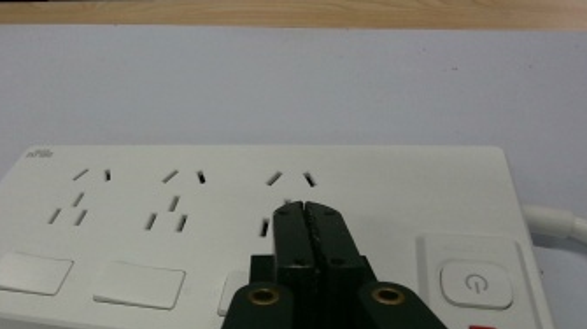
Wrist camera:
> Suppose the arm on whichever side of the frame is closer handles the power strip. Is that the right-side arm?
no
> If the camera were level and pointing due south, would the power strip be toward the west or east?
east
